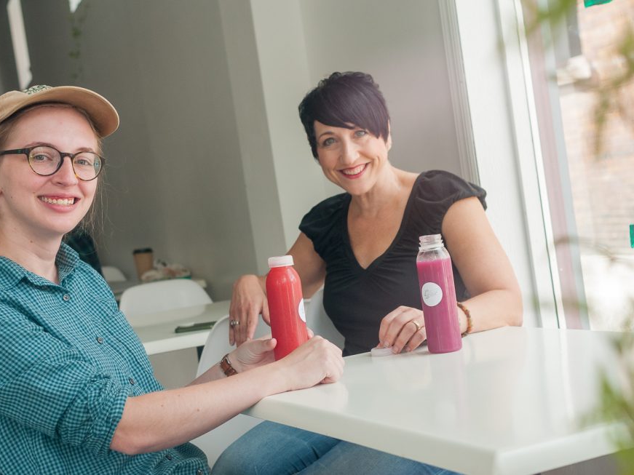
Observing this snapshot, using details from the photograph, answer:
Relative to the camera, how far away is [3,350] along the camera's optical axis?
110 cm

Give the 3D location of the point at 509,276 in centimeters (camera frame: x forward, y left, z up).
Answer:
(164, -42, -9)

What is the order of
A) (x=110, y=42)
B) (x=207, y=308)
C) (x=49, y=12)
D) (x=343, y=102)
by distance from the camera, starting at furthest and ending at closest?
(x=49, y=12) > (x=110, y=42) > (x=207, y=308) > (x=343, y=102)

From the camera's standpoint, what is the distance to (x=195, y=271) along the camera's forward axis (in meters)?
4.48

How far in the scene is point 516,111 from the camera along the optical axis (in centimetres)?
220

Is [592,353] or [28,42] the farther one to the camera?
[28,42]

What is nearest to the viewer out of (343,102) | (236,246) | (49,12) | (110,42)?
(343,102)

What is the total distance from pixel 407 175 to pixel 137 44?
11.1 ft

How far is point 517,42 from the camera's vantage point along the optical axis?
0.98 ft

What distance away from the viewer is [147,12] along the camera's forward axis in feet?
14.8

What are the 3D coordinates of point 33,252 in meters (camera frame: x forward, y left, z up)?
(1.35, 0.52, -0.03)

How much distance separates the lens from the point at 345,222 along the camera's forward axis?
1.98m

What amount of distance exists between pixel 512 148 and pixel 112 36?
3.95m

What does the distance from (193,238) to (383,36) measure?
2220mm

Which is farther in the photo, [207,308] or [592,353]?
[207,308]

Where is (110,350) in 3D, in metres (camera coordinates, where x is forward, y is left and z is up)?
(1.36, 0.38, -0.21)

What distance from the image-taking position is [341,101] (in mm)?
1884

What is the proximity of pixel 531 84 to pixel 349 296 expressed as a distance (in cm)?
90

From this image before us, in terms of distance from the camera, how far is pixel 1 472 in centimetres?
118

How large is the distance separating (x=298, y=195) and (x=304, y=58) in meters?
0.58

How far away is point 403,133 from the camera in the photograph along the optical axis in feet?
8.20

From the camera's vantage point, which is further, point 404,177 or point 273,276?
point 404,177

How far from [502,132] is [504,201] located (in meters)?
0.20
